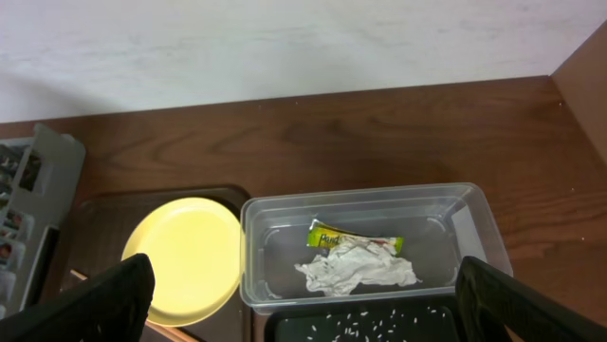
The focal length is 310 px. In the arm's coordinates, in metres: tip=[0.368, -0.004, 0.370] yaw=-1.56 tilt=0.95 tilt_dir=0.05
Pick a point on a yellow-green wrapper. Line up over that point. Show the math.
Yellow-green wrapper: at (325, 236)
Where the gripper would land: (313, 332)
Offset right in the picture ≈ 0.019 m
Offset up in the picture ≈ 0.131 m
Picture right, in the arm's axes = (cos(yaw), sin(yaw)) = (cos(-1.56), sin(-1.56)) = (0.011, -1.000)
Picture up, in the arm's axes = (-sin(yaw), cos(yaw)) = (1.000, 0.011)
Move = offset right × picture right + offset up × picture up = 0.019 × (0.011, -1.000) + 0.131 × (1.000, 0.011) = (0.131, -0.018) m
Goal = tip + move = (0.368, -0.004) + (0.131, -0.018) = (0.499, -0.022) m
Distance to move = √(0.131² + (-0.018)²) = 0.132 m
Already lined up (within 0.02 m)? 0.132 ≥ 0.02, so no
